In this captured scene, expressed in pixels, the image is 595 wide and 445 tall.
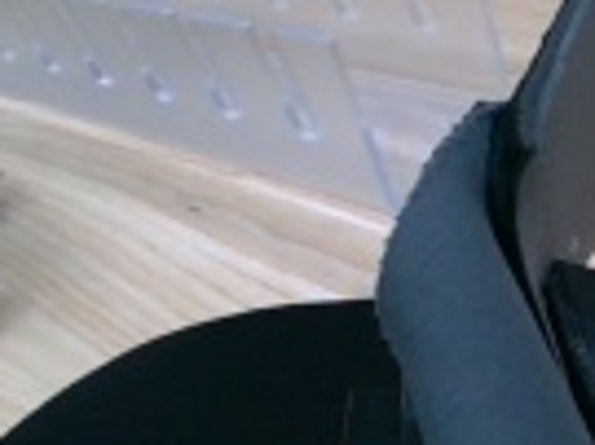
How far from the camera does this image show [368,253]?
0.996 feet

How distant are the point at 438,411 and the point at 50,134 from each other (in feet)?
1.255

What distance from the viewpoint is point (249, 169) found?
0.360 metres

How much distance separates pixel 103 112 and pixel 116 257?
9.3 centimetres

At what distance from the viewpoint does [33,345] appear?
32.9cm

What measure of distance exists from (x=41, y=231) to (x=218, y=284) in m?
0.096

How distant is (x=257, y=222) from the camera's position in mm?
337

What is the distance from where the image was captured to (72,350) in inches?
12.60

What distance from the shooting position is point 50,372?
0.315 m

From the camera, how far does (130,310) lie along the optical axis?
32.6 centimetres

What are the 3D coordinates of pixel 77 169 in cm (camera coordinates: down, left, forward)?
(-2.0, 8.7, 41.0)

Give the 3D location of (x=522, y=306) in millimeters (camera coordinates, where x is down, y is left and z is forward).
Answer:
(8, -22, 90)

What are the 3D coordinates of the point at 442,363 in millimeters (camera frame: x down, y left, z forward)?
(13, -13, 84)

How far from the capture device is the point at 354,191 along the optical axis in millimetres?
318

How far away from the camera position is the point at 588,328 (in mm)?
95
